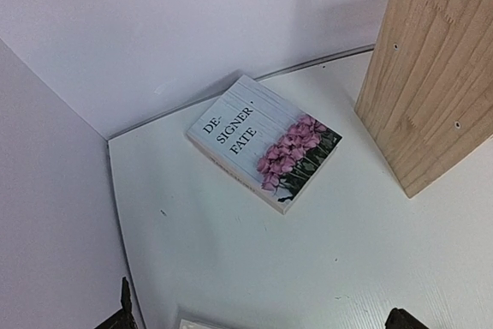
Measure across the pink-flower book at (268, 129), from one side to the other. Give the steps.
Physical size ~ 16.1 cm
Opposite edges: (233, 177), (289, 103)
Size in the image = sqrt((289 - 233)**2 + (177 - 103)**2) = 93 px
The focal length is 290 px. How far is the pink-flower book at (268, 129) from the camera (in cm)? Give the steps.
Distance from the camera = focal length * physical size / size in the image = 290 * 16.1 / 93 = 50.2 cm
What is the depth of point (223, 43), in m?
0.475
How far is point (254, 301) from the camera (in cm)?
43.3
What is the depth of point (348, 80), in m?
0.558
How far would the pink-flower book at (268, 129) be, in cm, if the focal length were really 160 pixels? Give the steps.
Distance from the camera = focal length * physical size / size in the image = 160 * 16.1 / 93 = 27.7 cm
